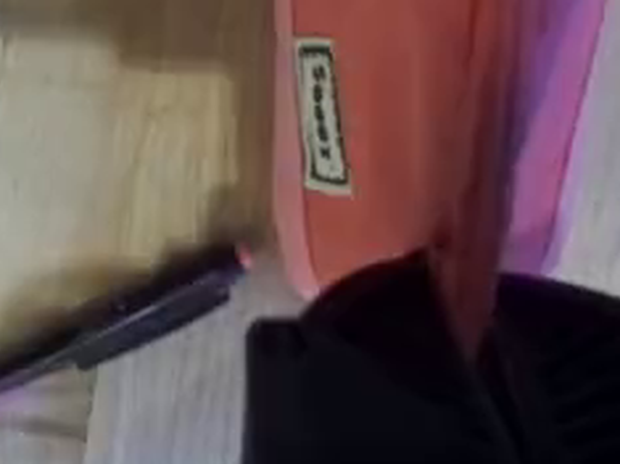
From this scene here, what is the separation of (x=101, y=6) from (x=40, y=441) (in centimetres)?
12.5

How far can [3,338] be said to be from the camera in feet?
0.88

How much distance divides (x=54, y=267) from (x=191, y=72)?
0.07 metres

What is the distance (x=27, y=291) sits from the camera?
267mm

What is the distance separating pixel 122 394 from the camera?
0.898ft

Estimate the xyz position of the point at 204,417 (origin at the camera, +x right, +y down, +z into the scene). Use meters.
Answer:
(-0.031, 0.054, 0.277)

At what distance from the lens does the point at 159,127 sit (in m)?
0.27

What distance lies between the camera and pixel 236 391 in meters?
0.28

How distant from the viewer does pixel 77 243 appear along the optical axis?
0.27 m

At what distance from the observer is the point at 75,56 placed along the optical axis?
25.9 cm

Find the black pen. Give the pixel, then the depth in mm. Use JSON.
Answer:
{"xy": [25, 362], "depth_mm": 265}

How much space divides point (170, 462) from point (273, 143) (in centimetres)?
9.8

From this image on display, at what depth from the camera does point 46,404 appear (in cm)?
27.2

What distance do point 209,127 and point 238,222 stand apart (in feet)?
0.09

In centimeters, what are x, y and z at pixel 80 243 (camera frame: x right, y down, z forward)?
(-6.5, 0.3, 26.7)
